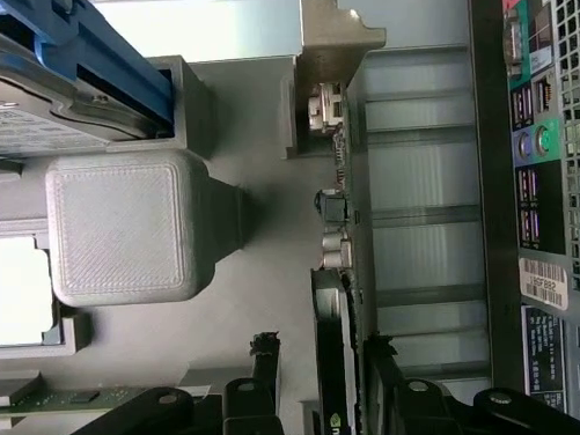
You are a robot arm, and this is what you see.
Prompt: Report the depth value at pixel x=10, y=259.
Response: In camera coordinates, pixel x=10, y=259 has a depth of 0.211 m.

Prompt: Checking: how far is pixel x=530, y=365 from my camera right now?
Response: Relative to the camera, pixel x=530, y=365 sits at a depth of 0.209 m.

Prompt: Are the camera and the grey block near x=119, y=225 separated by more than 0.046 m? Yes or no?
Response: Yes.

